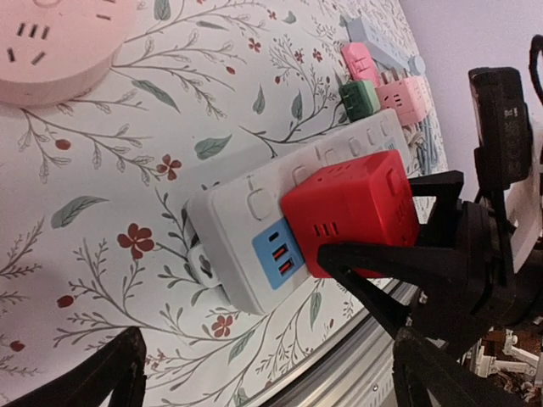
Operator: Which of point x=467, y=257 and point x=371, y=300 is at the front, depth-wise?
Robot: Point x=467, y=257.
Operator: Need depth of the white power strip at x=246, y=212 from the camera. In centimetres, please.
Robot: 15.2 cm.
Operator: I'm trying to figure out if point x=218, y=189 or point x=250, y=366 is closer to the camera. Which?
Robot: Point x=218, y=189.
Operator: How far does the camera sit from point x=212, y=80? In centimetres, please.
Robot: 18.7 cm.
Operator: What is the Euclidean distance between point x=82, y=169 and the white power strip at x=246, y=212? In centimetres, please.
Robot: 9.0 cm.
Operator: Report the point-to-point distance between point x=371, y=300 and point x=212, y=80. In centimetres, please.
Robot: 17.3 cm.
